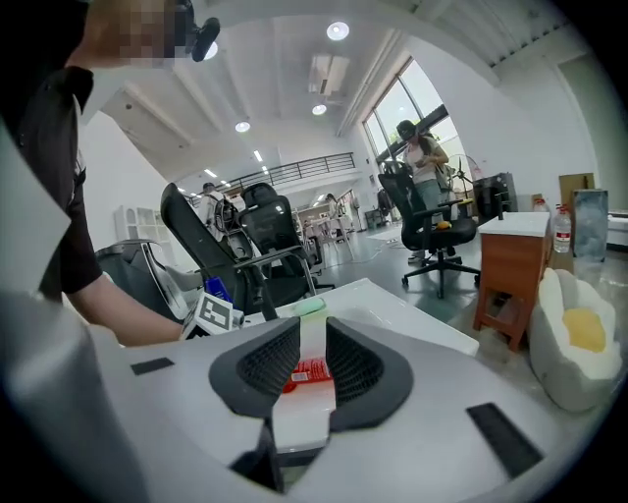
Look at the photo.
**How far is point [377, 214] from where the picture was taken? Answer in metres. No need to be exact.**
5.16m

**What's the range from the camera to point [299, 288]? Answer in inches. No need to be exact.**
28in

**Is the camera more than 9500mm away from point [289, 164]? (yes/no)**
no

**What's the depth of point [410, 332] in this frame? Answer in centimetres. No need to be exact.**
23cm

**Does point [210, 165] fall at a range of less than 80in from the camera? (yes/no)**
no

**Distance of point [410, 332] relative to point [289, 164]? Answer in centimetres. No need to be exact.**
640cm

